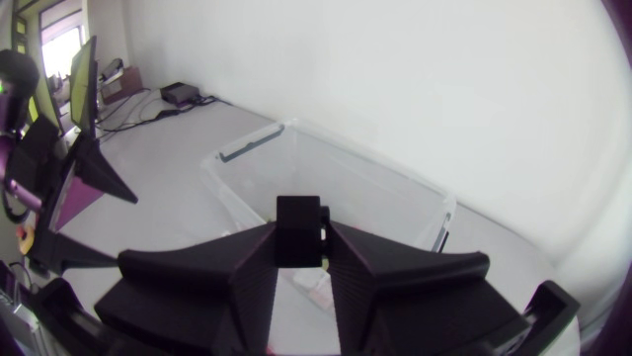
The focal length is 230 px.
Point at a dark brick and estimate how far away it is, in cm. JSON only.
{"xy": [299, 227], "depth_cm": 9.8}
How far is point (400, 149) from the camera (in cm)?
51.9
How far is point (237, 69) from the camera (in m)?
0.723
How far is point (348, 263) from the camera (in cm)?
6.5
